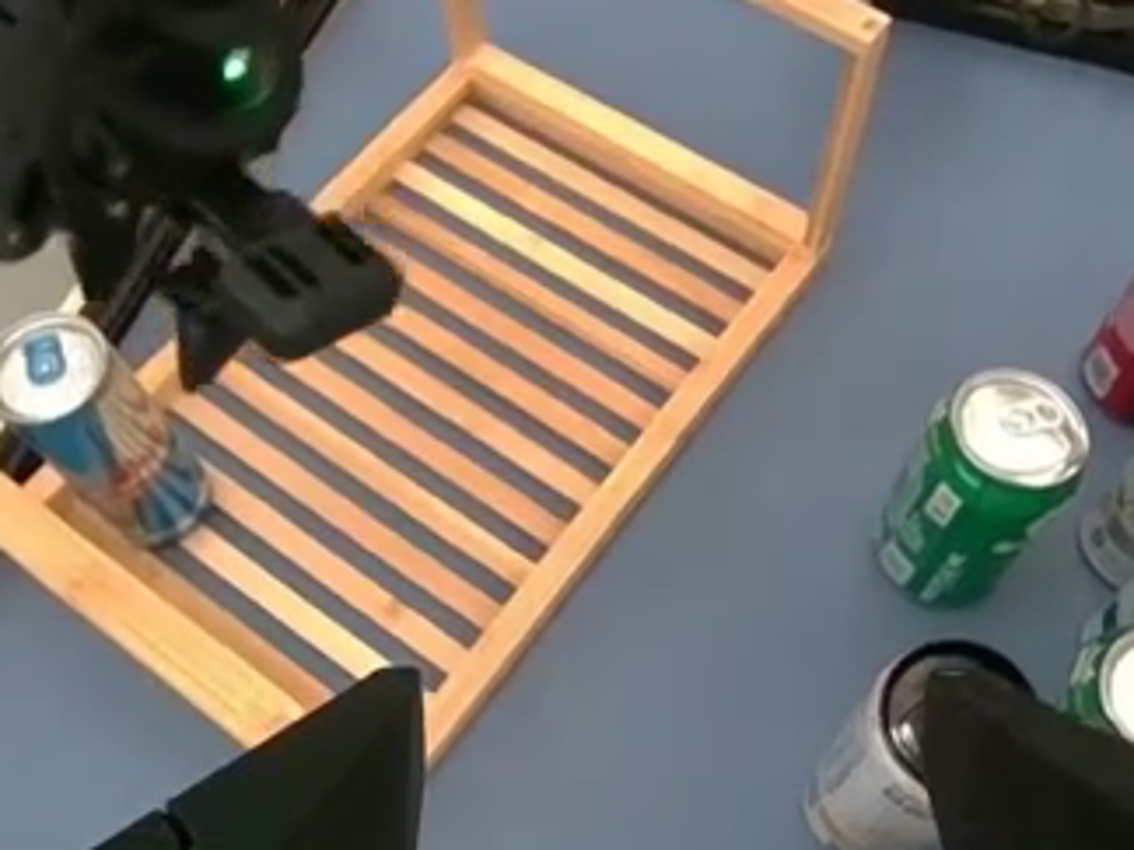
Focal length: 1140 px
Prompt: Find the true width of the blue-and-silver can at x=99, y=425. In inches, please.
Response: 1.9 in

